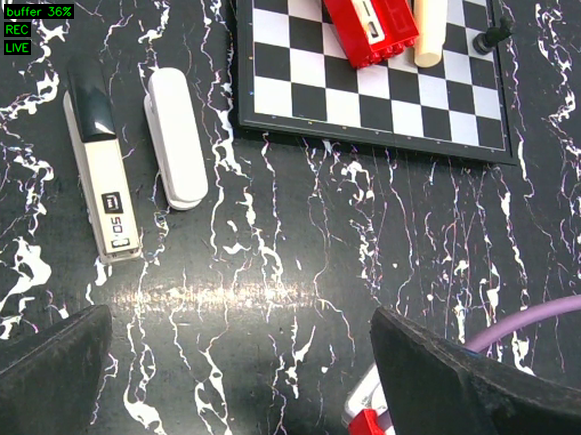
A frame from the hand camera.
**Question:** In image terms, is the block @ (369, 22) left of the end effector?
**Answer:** nope

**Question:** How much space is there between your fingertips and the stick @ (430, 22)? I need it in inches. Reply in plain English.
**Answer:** The gap from the gripper tips to the stick @ (430, 22) is around 17.1 inches.

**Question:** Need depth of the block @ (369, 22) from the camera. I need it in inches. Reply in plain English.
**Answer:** From the viewpoint of this photo, the block @ (369, 22) is 17.6 inches away.

